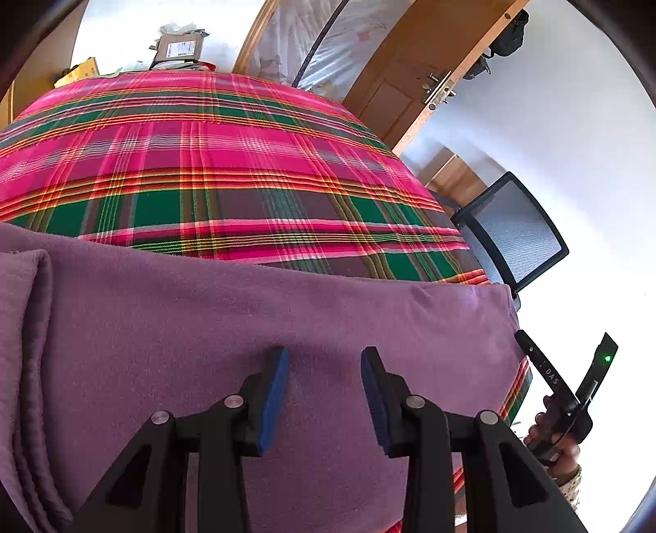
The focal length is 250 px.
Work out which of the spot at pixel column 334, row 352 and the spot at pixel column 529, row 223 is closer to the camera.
Should be the spot at pixel column 334, row 352.
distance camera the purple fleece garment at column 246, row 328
11.9 cm, roughly.
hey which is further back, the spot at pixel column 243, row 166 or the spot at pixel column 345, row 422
The spot at pixel column 243, row 166, by depth.
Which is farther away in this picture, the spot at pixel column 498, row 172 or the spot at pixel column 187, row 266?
I'd go with the spot at pixel column 498, row 172.
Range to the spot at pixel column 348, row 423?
I'd say 11.7 cm.
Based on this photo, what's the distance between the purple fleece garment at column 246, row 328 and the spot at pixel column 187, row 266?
About 4.5 cm.
